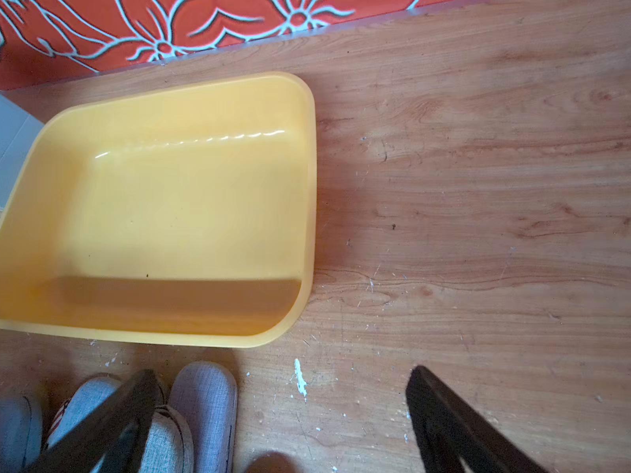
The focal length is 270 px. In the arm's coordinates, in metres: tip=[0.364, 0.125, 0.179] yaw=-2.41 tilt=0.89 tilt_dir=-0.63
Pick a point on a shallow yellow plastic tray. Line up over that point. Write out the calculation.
Shallow yellow plastic tray: pixel (152, 242)
Spot straight below the gripper: (329, 364)
Error right in the picture ≈ -0.209 m
Error up in the picture ≈ 0.125 m
Picture right, in the arm's axes = (cos(yaw), sin(yaw)) = (cos(-2.41), sin(-2.41)) = (-0.744, -0.668)
Picture up, in the arm's axes = (-sin(yaw), cos(yaw)) = (0.668, -0.744)
Move = error right * picture right + error up * picture up = -0.209 * (-0.744, -0.668) + 0.125 * (0.668, -0.744) = (0.239, 0.047) m
Goal = tip + move = (0.364, 0.125) + (0.239, 0.047) = (0.603, 0.172) m
Distance to move = sqrt(0.239^2 + 0.047^2) = 0.244 m
Lined up to begin with (within 0.02 m)? 0.244 >= 0.02, so no
